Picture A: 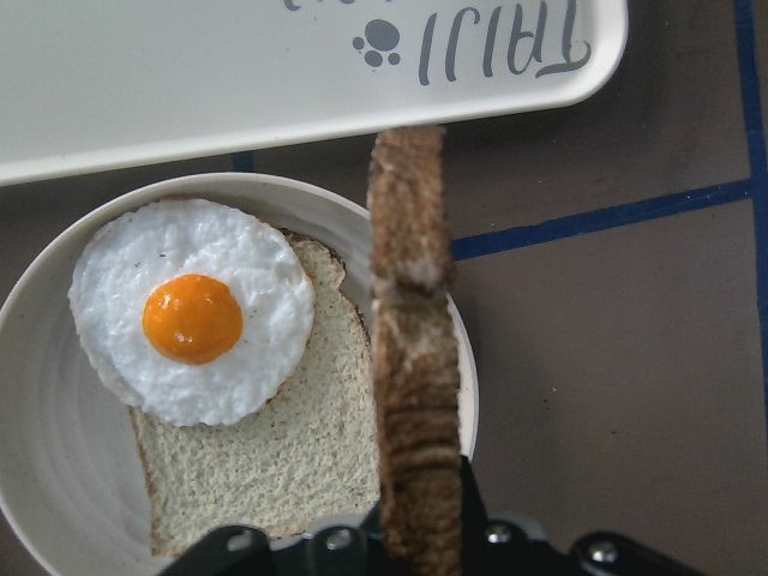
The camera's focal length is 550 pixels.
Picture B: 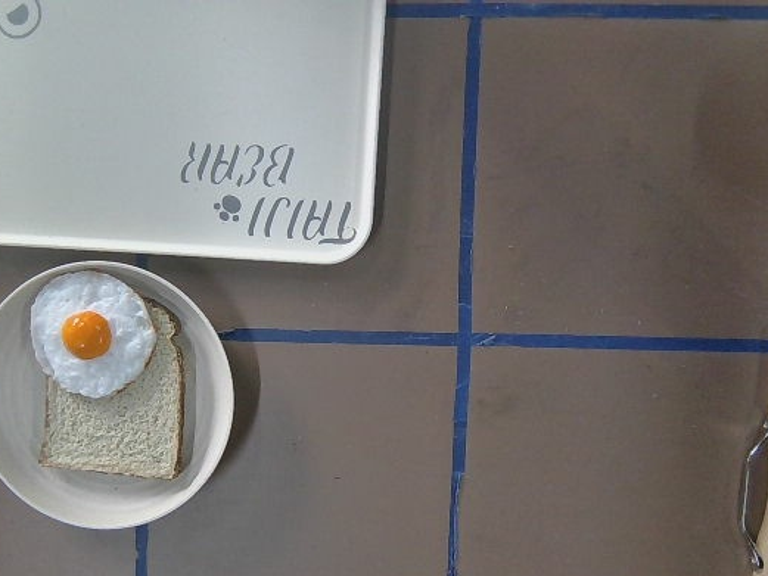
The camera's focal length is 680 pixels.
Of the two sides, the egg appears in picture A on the left.
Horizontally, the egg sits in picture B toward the left.
